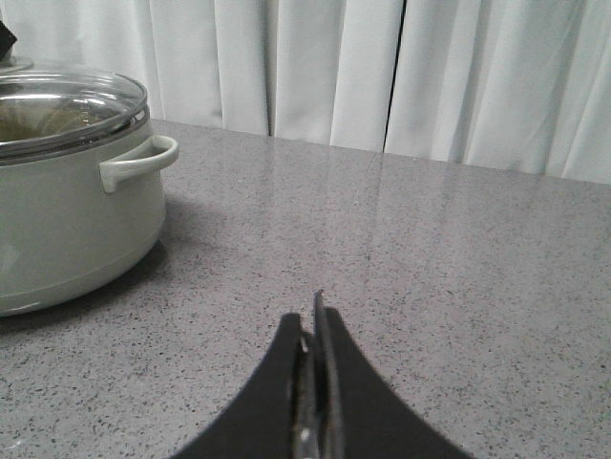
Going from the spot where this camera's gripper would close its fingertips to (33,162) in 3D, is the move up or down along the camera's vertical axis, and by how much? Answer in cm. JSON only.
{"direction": "up", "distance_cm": 6.9}

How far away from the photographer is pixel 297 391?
0.081 metres

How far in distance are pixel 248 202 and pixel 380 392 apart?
1.666 ft

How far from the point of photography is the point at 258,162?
69.6 cm

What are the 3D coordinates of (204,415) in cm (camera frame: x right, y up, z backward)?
(-6.3, -12.6, -30.3)

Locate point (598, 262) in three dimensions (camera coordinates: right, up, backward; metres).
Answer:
(0.309, -0.046, -0.496)

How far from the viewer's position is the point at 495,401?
0.326 meters

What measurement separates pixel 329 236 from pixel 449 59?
1.136 feet

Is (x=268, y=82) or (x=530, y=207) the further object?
(x=268, y=82)

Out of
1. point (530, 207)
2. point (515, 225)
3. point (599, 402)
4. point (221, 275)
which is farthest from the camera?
point (530, 207)

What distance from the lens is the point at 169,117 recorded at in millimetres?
851

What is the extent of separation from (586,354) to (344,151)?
0.468 m

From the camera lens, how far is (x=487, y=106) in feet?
2.249

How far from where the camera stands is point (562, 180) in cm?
69.2

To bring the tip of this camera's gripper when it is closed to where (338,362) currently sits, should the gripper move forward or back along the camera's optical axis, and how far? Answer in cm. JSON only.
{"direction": "back", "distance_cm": 2.9}

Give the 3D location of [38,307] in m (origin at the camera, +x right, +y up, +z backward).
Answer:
(-0.202, -0.068, -0.362)

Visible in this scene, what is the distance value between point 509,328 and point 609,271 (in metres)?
0.169

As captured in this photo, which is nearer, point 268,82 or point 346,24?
point 346,24

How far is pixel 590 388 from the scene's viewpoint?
34.0 cm

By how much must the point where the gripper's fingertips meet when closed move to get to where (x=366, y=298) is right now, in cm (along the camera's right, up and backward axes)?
(5.4, -3.9, -30.2)

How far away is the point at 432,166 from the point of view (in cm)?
71.7

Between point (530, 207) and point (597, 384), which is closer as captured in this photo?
point (597, 384)

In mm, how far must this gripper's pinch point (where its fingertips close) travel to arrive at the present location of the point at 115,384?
257

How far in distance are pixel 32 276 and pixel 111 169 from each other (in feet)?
0.313

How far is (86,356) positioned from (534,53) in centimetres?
63.8

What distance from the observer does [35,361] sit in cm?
33.6

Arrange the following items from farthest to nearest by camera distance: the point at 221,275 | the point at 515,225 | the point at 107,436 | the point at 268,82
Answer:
the point at 268,82, the point at 515,225, the point at 221,275, the point at 107,436
